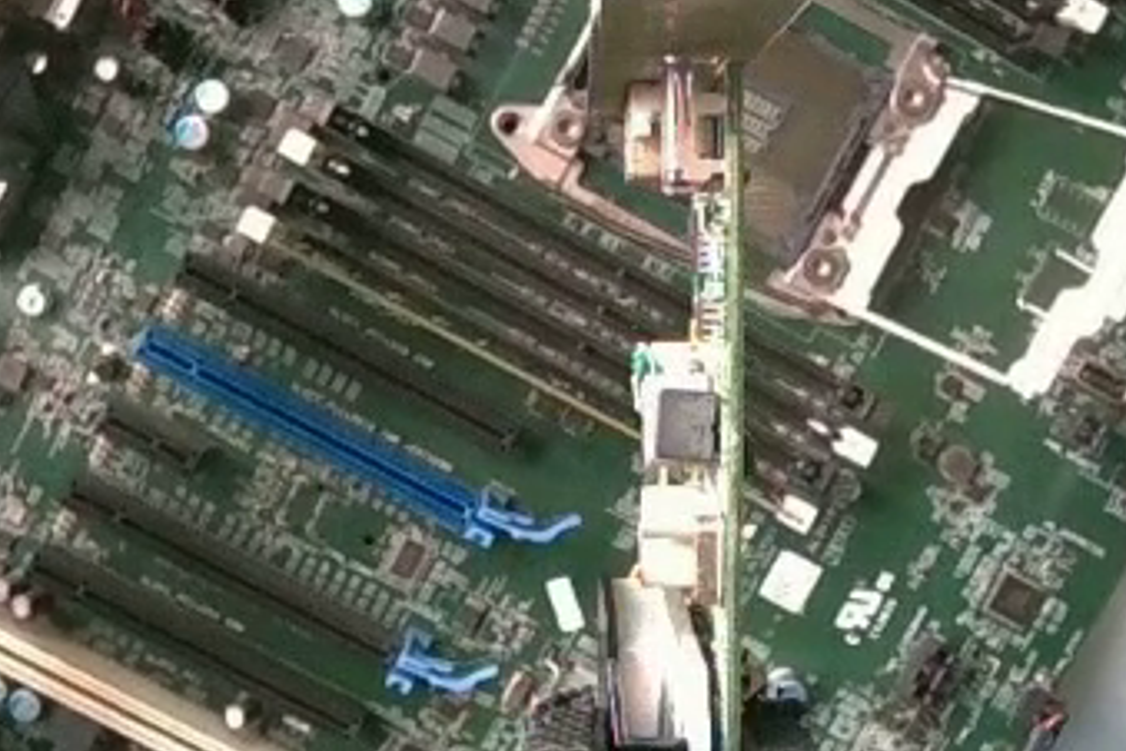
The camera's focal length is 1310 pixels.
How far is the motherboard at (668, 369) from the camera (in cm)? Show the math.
Actual size ≈ 29.3 cm
Edge pixels: (49, 56), (1107, 592)
Size in the image = sqrt((1107 - 49)^2 + (592 - 56)^2) = 1186 px
Depth = focal length * actual size / size in the image = 1310 * 29.3 / 1186 = 32.4 cm
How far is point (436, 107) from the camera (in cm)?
31.7
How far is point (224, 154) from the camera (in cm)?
31.7
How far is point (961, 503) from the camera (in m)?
0.329
